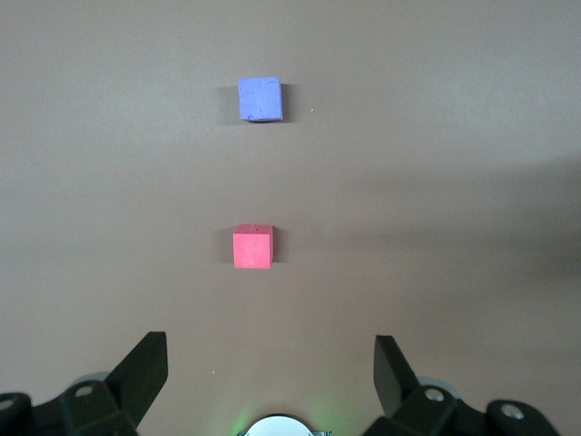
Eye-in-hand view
What depth does the camera see the surface at (193, 360) at? Give it in metres.
0.690 metres
What's the camera depth reading for the surface at (34, 137)? Give it in metres.
0.598 metres
The surface at (373, 244) is how far from the camera? Give it in metres.
0.630 metres
Along the viewing direction, how far away is the surface at (475, 250)? Give it in metres.
0.628 metres
How far is the surface at (63, 256) from where the picture was taken? Give it in metres.
0.646 metres
Work out how far the surface at (189, 285) is from the camera's viewpoint. Give it in metres.
0.654 metres
